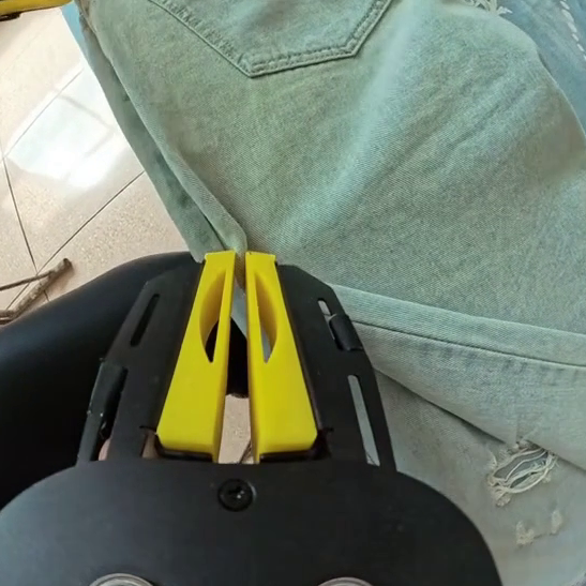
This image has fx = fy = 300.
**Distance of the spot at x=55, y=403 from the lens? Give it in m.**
Its depth is about 0.175 metres.

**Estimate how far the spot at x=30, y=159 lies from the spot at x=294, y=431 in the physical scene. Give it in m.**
Somewhere around 1.492 metres.

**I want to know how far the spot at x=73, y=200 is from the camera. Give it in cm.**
Looks like 87.3 centimetres.

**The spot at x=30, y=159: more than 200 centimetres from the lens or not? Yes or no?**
No.

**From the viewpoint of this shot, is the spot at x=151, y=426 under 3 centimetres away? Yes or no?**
No.

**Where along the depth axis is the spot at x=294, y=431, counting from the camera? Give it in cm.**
Roughly 6.5 centimetres from the viewpoint.

